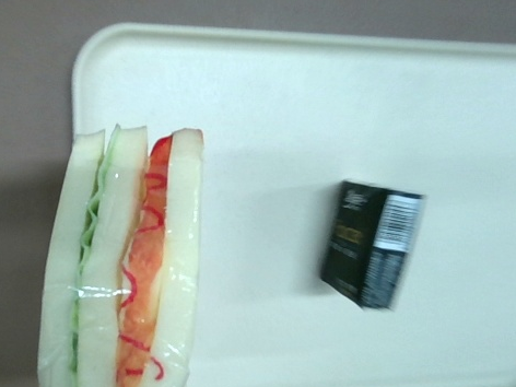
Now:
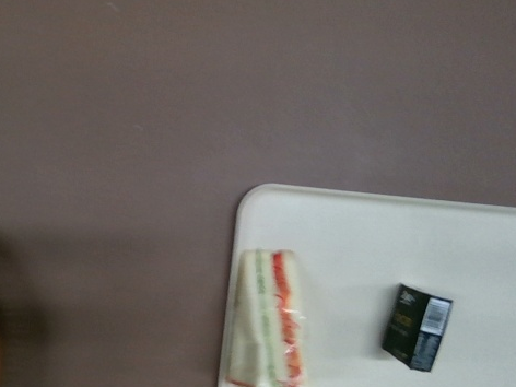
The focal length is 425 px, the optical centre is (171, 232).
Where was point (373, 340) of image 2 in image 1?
[306, 268]
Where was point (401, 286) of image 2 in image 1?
[345, 184]
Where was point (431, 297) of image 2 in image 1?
[390, 194]
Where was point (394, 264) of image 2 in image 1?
[333, 149]
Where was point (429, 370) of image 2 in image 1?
[387, 305]
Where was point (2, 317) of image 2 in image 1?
out of view
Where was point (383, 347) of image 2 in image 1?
[321, 277]
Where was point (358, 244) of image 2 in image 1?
[276, 121]
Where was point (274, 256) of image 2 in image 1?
[144, 149]
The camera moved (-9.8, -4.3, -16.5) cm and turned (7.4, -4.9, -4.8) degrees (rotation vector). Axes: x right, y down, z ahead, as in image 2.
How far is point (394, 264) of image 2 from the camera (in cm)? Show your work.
Match in image 1: (333, 149)
Lens distortion: small
Without the rotation = (333, 149) rotated by (-7.4, 4.9, 4.8) degrees = (378, 218)
Parallax in y = 218 - 264 = -46 px
Pixels from centre = 218 - 232 = -14 px
Depth = (focal length * move down - pixels from centre * move ahead) / parallax = (425 * (-4.3) - (-14) * (-16.5)) / (-46) = (-1827.5 - 231) / (-46) = -2058.5 / (-46) = 44.8 cm
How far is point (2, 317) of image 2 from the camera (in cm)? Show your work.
Match in image 1: out of view, so can't triangulate
Depth: about 44.0 cm
